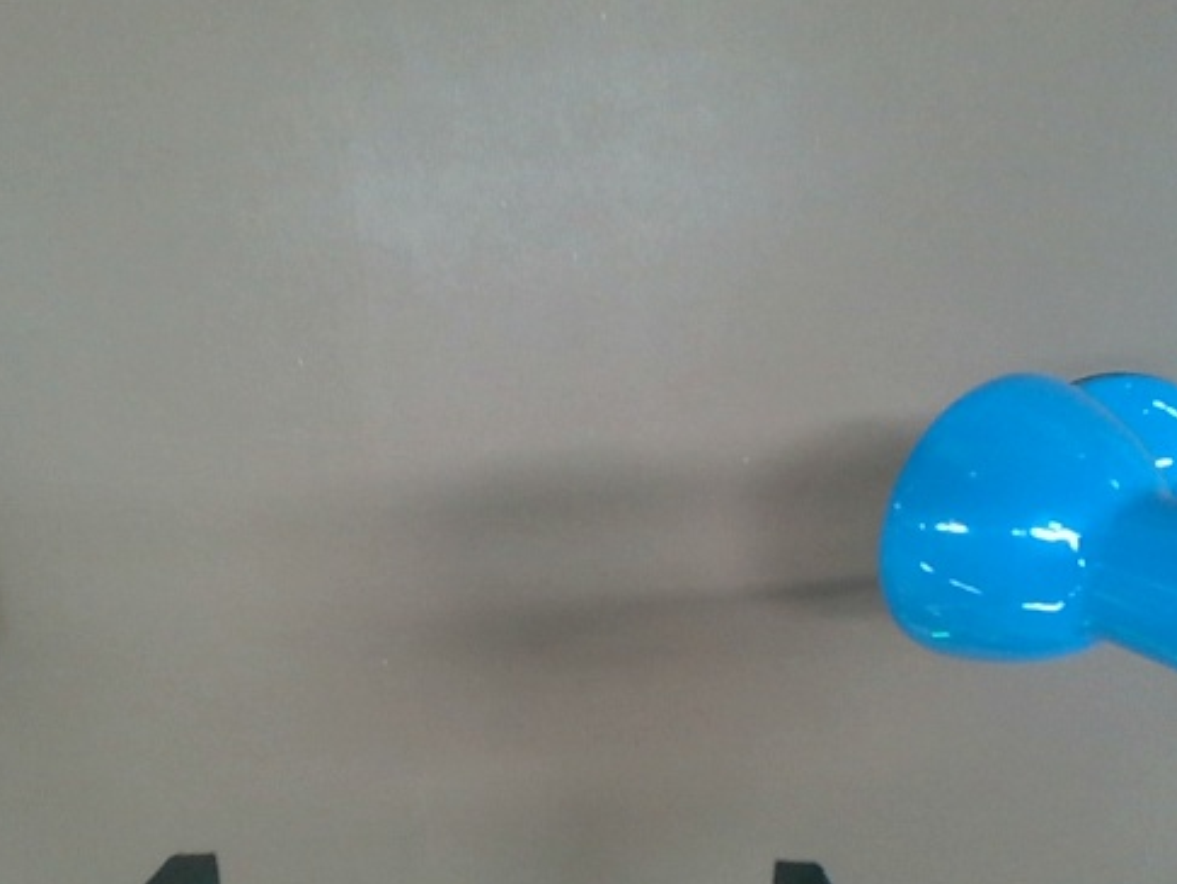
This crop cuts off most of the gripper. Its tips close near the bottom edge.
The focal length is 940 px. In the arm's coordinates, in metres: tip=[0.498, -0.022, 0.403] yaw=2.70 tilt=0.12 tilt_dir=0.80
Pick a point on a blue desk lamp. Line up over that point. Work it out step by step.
Blue desk lamp: at (1064, 514)
Going straight down, the gripper lands at: (569, 486)
Gap right in the image ≈ 0.172 m
Gap up in the image ≈ 0.032 m, after correcting for the viewing angle (in raw pixels, the point is below the landing spot)
Image right, in the arm's axes = (cos(yaw), sin(yaw)) = (cos(2.70), sin(2.70)) = (-0.904, 0.427)
Image up, in the arm's axes = (-sin(yaw), cos(yaw)) = (-0.427, -0.904)
Move = gap right × image right + gap up × image up = 0.172 × (-0.904, 0.427) + 0.032 × (-0.427, -0.904) = (-0.169, 0.045) m
Goal = tip + move = (0.498, -0.022) + (-0.169, 0.045) = (0.329, 0.023) m
Length of the move = √((-0.169)² + 0.045²) = 0.175 m
Lined up to begin with (within 0.02 m)? 0.175 ≥ 0.02, so no
